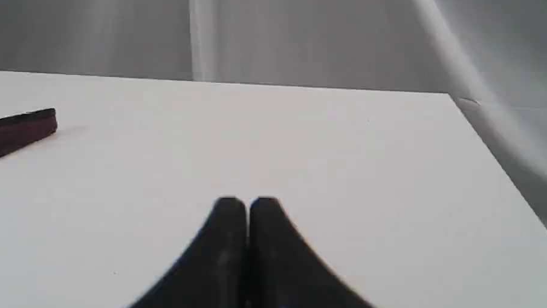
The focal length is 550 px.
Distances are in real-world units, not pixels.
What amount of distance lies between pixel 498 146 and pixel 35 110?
4.187ft

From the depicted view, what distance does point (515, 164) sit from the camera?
1574 mm

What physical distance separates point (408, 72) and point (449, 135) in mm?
839

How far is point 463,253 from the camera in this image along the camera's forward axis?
0.440 metres

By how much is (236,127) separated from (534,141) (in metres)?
1.217

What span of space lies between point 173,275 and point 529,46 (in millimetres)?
1515

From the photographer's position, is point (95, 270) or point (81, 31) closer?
point (95, 270)

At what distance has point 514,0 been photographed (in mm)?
1358

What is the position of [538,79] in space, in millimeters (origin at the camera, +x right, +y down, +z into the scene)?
(687, -195, 1458)

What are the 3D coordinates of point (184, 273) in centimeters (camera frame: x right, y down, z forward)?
(-1.3, 1.8, 8.4)

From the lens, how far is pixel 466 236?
1.507 ft

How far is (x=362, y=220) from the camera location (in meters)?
0.467

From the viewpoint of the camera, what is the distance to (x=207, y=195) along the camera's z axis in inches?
18.74

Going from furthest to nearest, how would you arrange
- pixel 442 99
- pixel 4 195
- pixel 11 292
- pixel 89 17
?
pixel 89 17, pixel 442 99, pixel 4 195, pixel 11 292

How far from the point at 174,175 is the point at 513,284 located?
0.285m

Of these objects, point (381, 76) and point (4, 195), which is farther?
point (381, 76)

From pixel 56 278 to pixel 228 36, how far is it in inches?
40.32

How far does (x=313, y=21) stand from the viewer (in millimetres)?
1333

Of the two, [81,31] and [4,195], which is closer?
[4,195]

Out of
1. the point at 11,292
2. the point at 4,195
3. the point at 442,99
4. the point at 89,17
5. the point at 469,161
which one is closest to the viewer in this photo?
the point at 11,292

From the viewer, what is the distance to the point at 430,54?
138.4 cm

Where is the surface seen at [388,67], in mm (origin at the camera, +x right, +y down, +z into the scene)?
(293, -220, 1396)

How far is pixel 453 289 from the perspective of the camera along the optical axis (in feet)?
1.337
